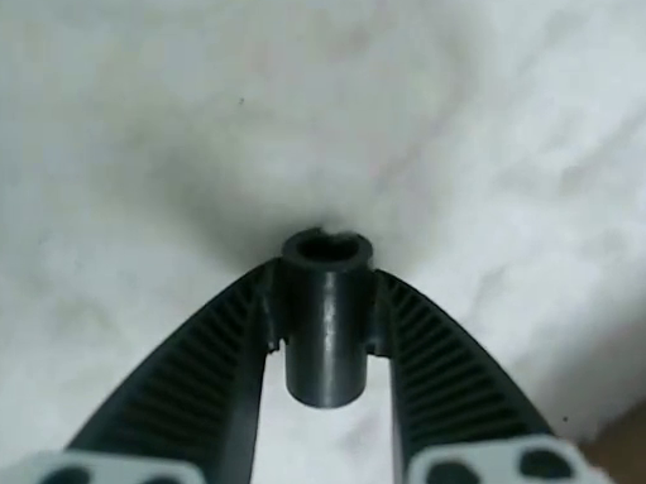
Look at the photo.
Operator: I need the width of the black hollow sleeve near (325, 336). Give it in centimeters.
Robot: 2.0 cm.
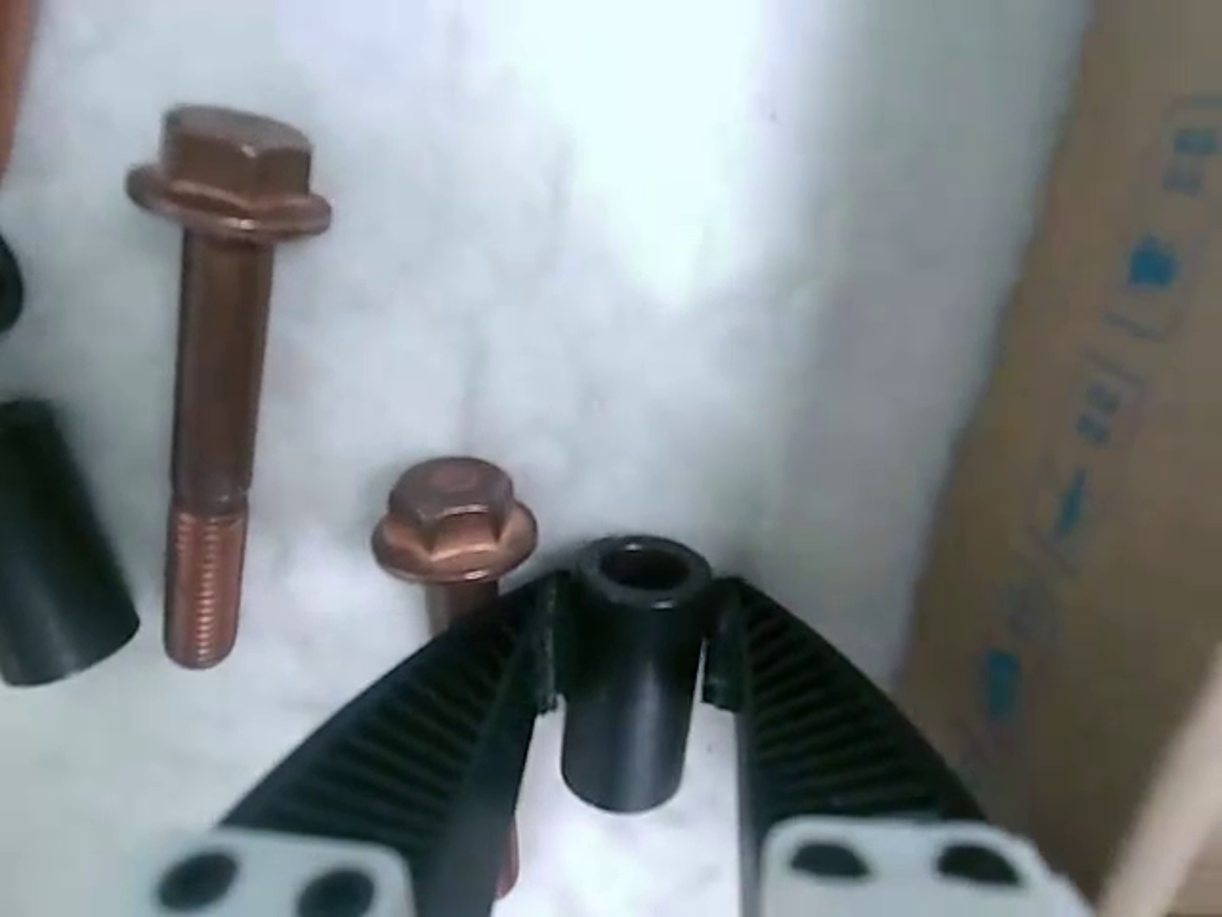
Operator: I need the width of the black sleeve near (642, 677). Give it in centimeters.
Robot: 1.8 cm.
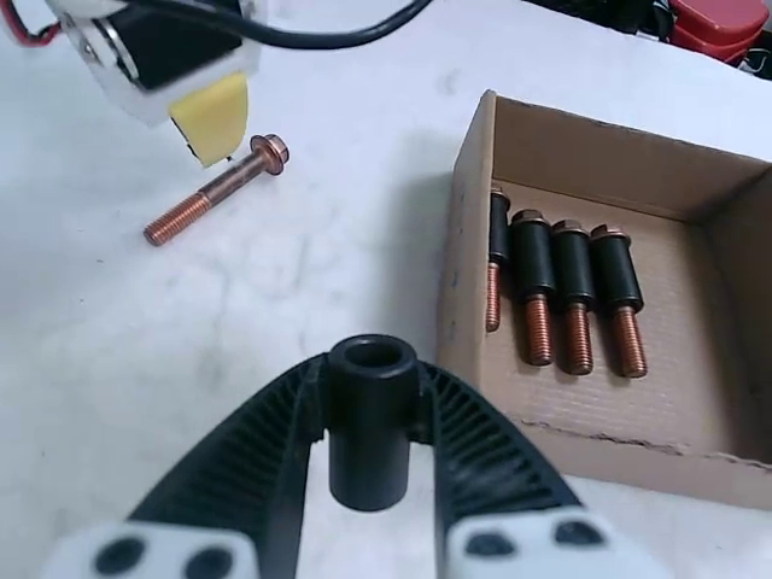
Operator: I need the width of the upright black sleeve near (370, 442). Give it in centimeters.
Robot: 2.0 cm.
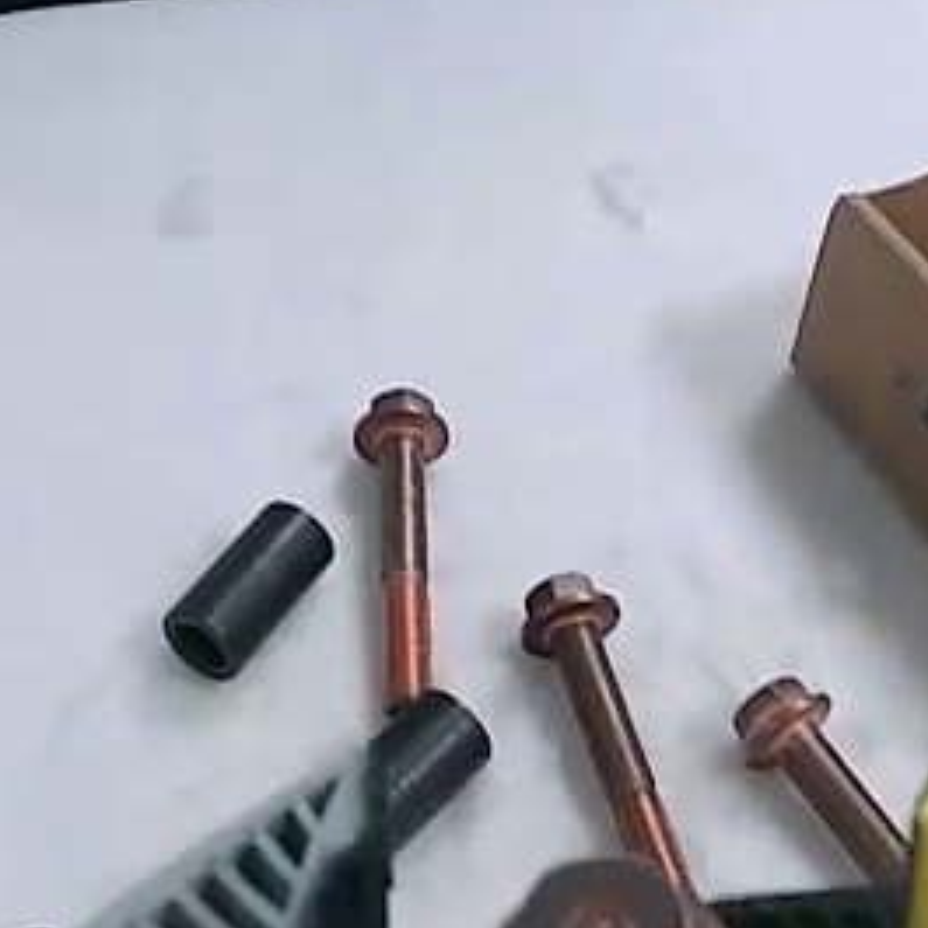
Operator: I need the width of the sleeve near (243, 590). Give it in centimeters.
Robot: 1.7 cm.
